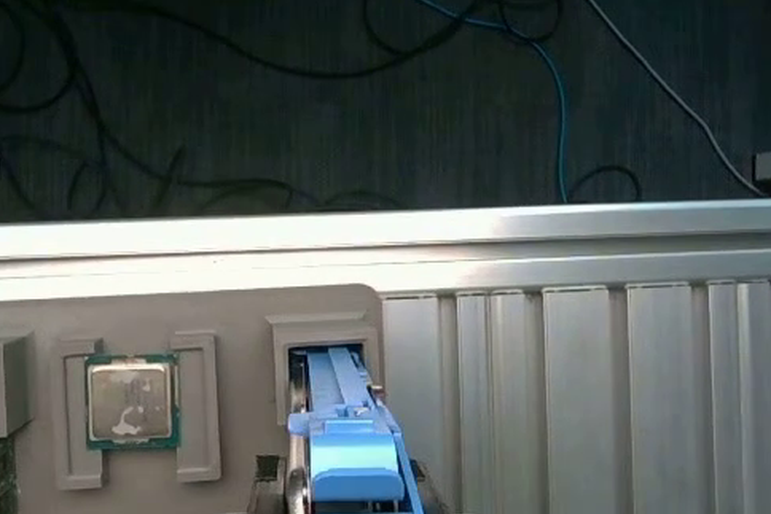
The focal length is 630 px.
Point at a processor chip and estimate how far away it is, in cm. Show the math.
Position in the image: (129, 387)
Edge pixels: (132, 357), (132, 447)
Apparent size = 447 − 357 = 90 px
True size ≈ 3.7 cm
Distance = focal length × true size / apparent size = 630 × 3.7 / 90 = 25.9 cm
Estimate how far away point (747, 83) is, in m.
1.163
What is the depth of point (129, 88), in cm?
108.4
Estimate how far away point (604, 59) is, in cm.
114.6
